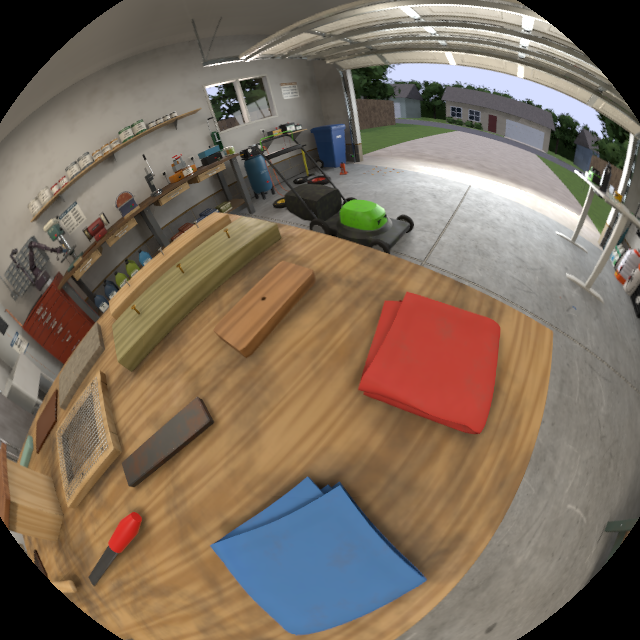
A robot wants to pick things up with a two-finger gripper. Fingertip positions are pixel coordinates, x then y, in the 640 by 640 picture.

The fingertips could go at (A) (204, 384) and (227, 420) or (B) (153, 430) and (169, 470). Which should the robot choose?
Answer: B

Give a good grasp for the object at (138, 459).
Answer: [[157, 429], [172, 467]]

